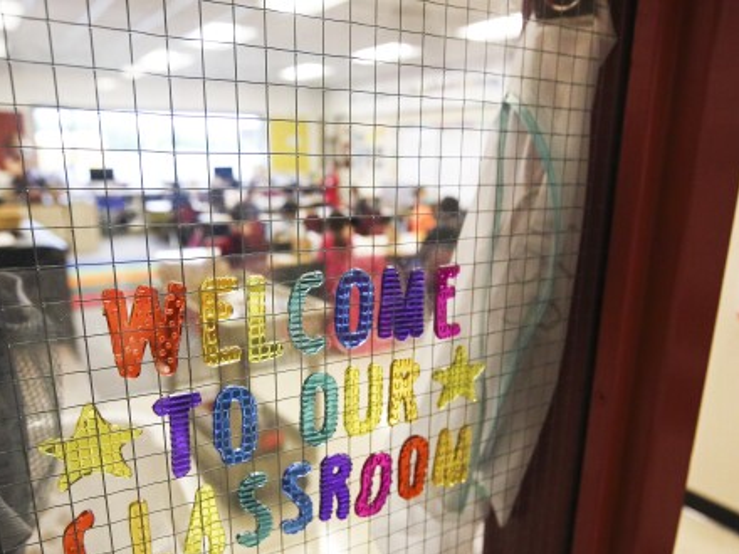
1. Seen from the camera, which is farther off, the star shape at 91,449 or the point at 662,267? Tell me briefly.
the point at 662,267
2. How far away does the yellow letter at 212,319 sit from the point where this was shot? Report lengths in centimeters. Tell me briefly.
Depth: 38.0 centimetres.
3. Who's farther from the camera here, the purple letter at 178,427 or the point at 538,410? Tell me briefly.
The farther one is the point at 538,410.
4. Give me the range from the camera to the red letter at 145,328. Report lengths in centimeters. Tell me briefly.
Approximately 36.2 centimetres.
